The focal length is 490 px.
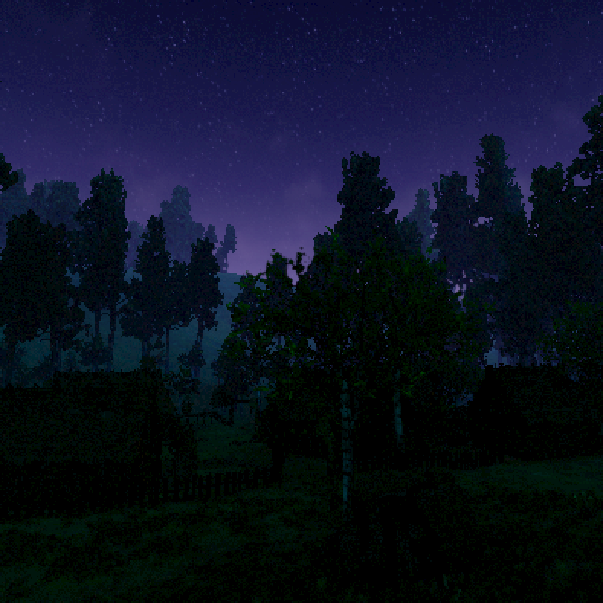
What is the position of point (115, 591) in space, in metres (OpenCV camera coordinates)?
(-5.97, 9.25, 16.87)

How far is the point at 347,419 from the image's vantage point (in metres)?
17.2

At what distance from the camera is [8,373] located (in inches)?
2970

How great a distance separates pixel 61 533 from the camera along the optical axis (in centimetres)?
2339

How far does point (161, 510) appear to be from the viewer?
2667 cm

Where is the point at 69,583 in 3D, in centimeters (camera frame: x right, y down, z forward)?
(-789, 953, 1789)

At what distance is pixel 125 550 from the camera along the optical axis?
810 inches

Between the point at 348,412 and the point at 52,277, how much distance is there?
72697 mm

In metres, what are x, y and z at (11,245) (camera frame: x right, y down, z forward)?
(-45.78, -9.36, 78.18)

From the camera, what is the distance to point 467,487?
1200 inches

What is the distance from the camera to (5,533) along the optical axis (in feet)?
74.7

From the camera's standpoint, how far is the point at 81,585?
58.2 ft

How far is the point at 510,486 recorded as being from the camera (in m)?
34.5
